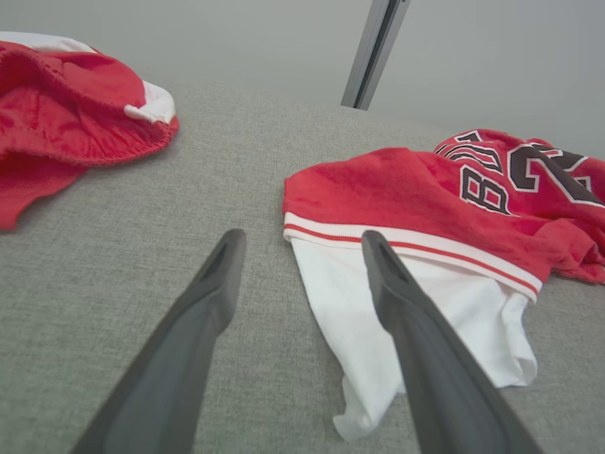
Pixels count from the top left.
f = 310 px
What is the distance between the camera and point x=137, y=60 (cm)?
approx. 61.0 cm
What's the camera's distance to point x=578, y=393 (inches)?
approx. 6.2 in
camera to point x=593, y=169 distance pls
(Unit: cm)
approx. 23.4 cm
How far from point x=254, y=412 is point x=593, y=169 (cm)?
approx. 30.5 cm
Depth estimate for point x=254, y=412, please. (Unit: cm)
approx. 12.7 cm
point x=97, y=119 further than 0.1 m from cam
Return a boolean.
true
